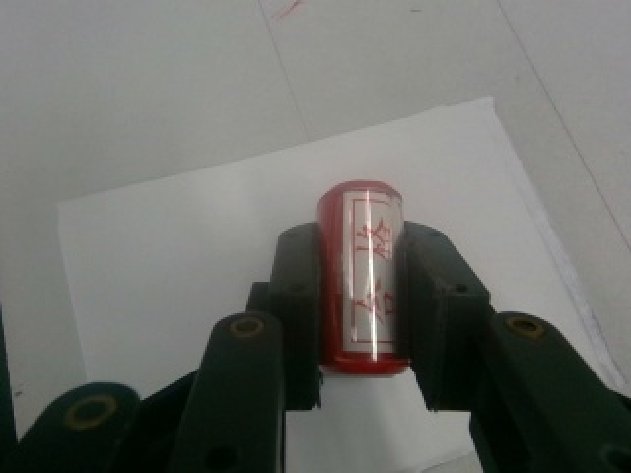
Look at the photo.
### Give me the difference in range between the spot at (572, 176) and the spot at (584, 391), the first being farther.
About 9.4 cm further away.

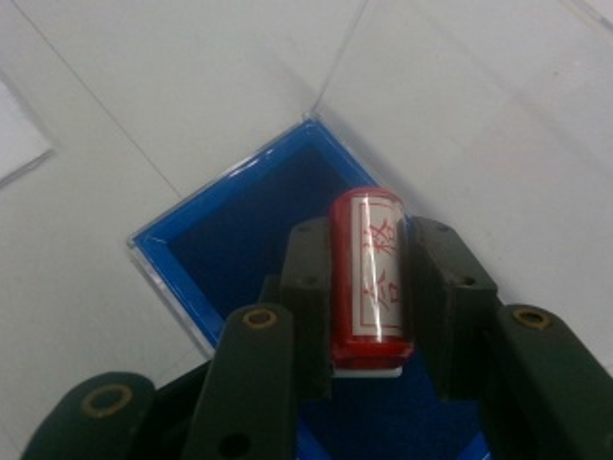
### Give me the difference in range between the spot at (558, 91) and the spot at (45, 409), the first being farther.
About 5.2 cm further away.

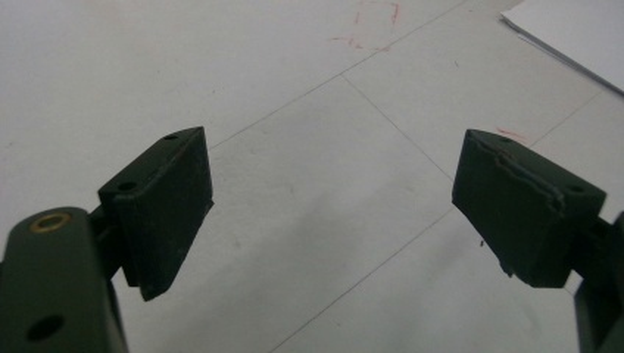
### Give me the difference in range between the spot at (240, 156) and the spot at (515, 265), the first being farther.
About 8.0 cm further away.

